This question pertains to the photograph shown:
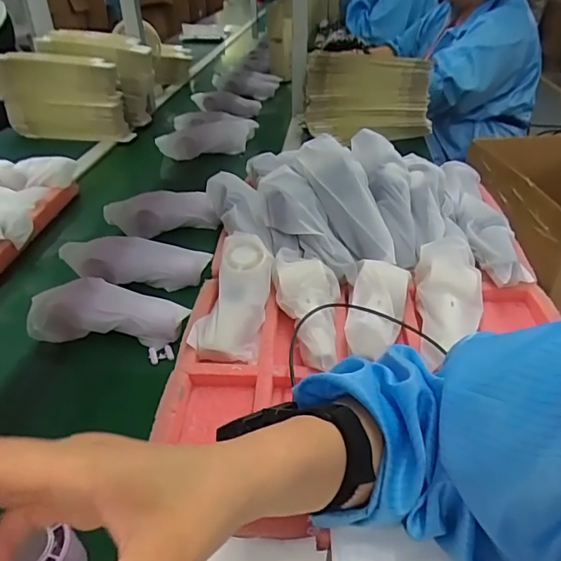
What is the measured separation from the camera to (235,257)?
56.9 centimetres

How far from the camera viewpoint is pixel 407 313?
0.58 m

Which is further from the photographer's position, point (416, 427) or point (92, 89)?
point (92, 89)

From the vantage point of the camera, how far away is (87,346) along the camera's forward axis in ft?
1.90

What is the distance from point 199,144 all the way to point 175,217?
32.7 centimetres

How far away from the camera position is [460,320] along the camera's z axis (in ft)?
1.73

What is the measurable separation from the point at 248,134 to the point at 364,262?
59.6 cm

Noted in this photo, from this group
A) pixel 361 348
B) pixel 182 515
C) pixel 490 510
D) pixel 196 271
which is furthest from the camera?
pixel 196 271

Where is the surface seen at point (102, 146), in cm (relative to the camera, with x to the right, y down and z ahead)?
(-39.0, -29.4, 104.7)

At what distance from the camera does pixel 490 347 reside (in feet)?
1.01

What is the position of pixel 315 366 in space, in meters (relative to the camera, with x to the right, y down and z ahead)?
(0.036, 0.087, 0.487)

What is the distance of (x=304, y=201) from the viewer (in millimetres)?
609

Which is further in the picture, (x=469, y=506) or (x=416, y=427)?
(x=416, y=427)

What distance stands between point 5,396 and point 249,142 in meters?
0.76

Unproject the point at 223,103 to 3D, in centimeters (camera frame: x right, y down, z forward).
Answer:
(-14.8, -46.4, 125.0)

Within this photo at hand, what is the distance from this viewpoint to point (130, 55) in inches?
41.75

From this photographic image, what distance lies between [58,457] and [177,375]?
0.978 ft

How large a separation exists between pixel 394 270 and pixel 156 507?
435 mm

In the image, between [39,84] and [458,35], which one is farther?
[458,35]

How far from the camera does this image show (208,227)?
79.2cm

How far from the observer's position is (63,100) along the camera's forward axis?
3.379 feet

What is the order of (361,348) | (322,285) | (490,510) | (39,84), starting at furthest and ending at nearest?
(39,84) → (322,285) → (361,348) → (490,510)

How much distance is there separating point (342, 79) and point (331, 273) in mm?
625
